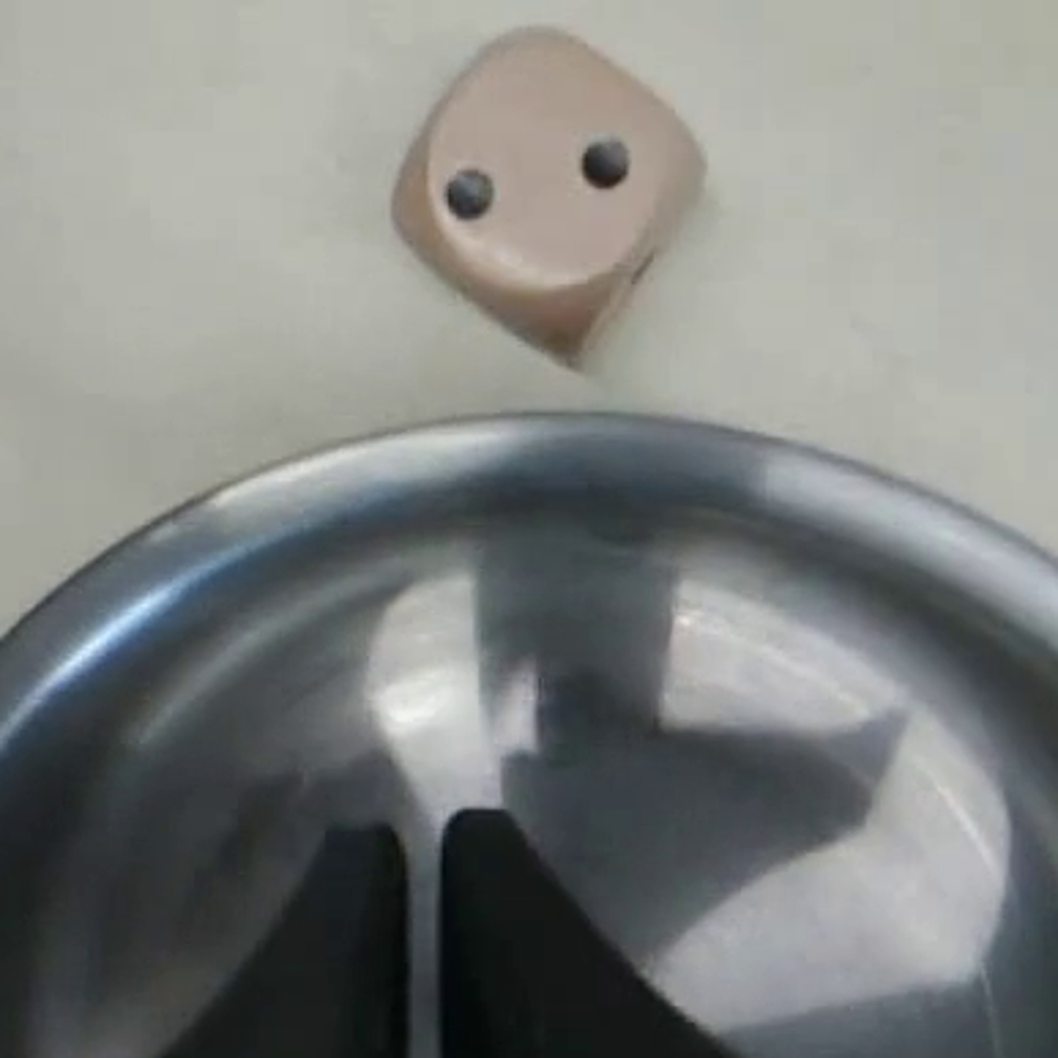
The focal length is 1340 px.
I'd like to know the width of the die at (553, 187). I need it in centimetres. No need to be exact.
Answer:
3 cm
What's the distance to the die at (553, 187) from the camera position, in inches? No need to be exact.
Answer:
6 in
